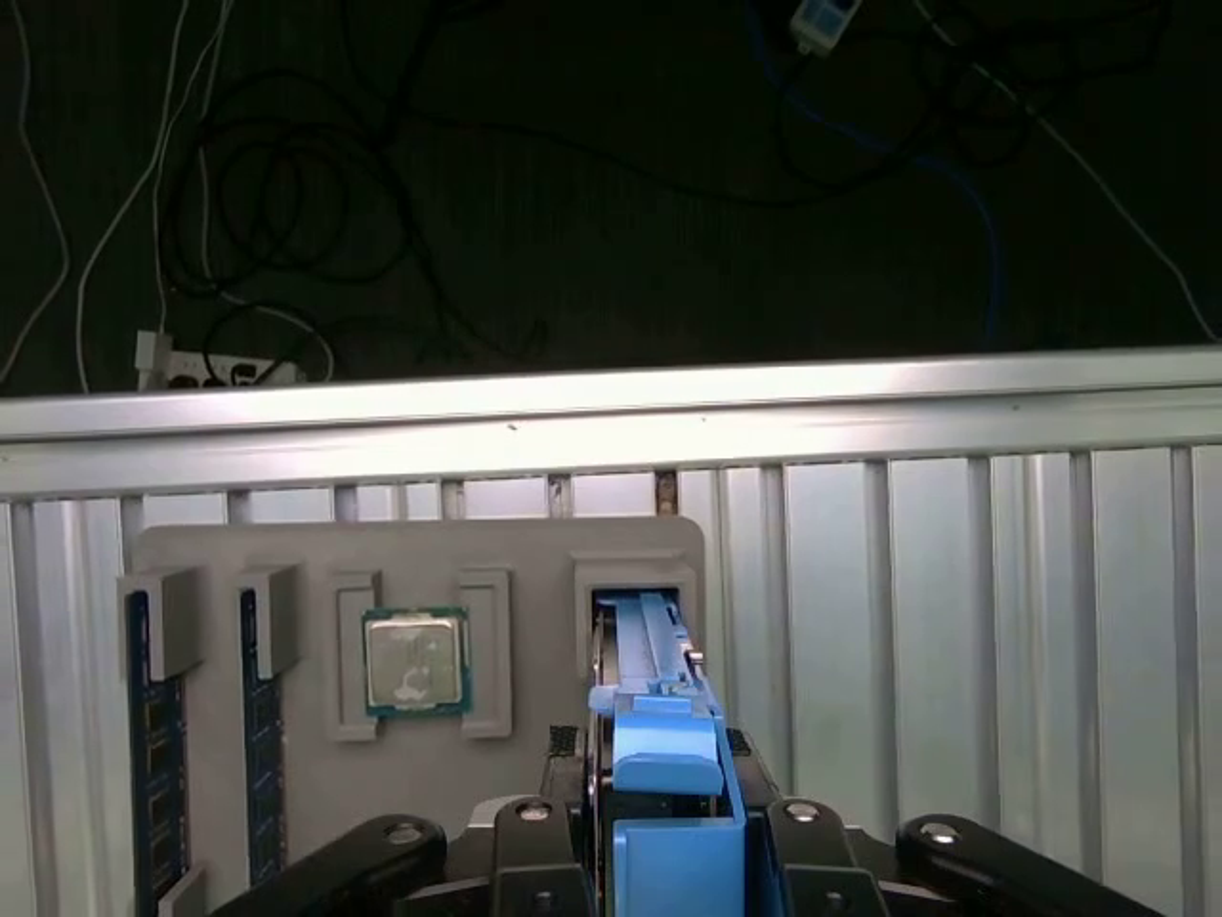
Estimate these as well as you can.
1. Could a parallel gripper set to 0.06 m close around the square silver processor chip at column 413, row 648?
Yes
